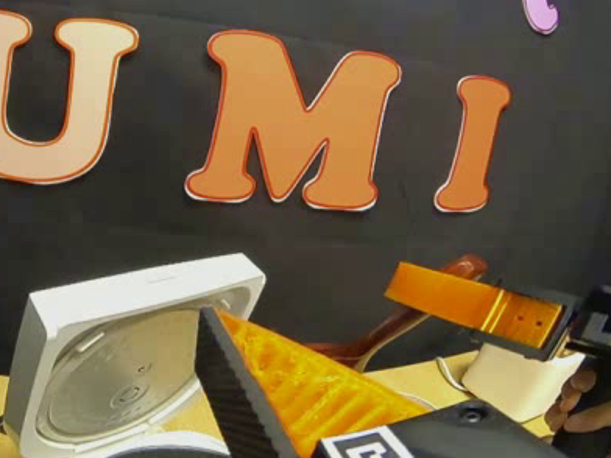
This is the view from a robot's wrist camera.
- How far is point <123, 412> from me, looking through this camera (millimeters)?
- About 430mm.
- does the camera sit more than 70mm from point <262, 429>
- yes
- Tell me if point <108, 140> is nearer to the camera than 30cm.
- no
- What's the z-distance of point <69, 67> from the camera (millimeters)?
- Depth: 643mm.
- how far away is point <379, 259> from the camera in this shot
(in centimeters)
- 98.5cm, roughly.
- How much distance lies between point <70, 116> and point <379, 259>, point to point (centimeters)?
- About 64.7cm apart.
